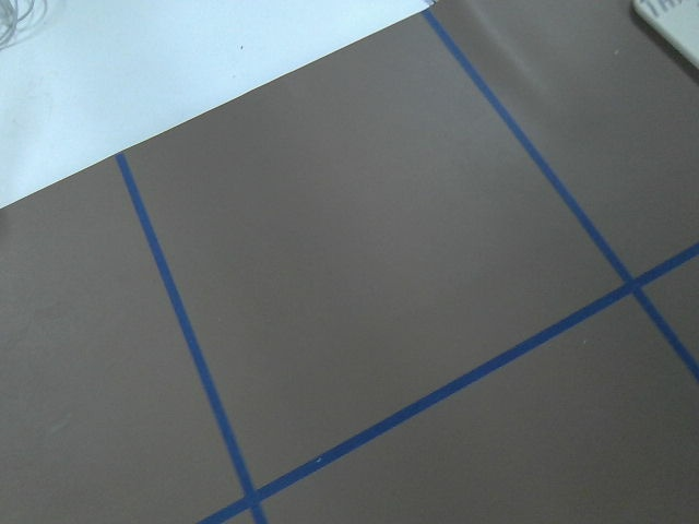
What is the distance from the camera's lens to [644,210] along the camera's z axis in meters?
0.514

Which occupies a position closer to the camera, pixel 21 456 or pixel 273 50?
pixel 21 456

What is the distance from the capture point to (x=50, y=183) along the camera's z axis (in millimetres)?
571

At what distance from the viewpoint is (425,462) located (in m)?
0.450

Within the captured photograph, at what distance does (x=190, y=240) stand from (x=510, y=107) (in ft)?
1.243

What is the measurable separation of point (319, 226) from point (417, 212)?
10.4cm

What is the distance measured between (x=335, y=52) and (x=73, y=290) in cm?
39.6

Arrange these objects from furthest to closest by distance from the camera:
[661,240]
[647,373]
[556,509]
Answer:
1. [661,240]
2. [647,373]
3. [556,509]

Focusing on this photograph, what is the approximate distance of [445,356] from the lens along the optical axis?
0.480 meters

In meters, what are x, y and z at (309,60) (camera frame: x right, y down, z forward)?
(-0.047, -0.242, 0.602)

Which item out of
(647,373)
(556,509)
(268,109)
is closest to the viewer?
(556,509)

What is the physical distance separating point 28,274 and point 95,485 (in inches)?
9.12

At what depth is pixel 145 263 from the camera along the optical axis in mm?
531

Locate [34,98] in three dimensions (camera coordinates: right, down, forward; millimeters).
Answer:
(-380, -200, 609)

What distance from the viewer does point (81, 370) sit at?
1.634 feet

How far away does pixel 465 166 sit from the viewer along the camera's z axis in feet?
1.785

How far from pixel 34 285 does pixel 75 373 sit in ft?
0.364

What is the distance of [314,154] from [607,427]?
39.5 cm

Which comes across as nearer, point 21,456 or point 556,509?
point 556,509

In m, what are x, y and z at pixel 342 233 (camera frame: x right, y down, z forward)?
(-0.007, -0.032, 0.528)

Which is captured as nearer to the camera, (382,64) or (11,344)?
(11,344)

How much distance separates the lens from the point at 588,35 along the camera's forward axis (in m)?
0.587

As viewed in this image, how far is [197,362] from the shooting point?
1.618 feet
